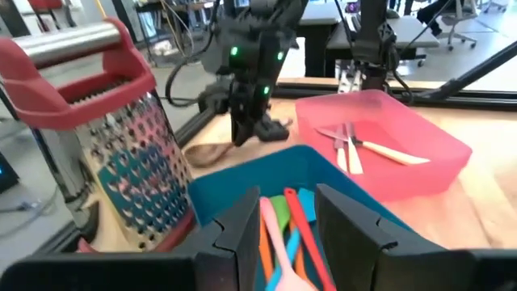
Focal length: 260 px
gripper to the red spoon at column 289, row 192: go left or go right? right
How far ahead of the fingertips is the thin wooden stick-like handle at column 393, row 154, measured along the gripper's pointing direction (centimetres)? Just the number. 31.0
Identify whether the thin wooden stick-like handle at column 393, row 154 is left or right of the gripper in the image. right
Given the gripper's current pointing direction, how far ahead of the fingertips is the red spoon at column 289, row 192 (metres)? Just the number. 0.220
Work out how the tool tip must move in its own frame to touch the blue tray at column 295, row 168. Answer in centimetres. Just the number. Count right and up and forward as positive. [+4.0, -10.4, +25.5]
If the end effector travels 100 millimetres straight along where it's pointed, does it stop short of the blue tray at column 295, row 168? Yes.
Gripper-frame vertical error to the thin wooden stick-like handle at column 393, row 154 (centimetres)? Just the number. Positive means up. -10.4
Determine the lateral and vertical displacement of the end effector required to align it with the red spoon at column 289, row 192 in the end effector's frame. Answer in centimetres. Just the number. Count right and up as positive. [+2.9, -12.5]
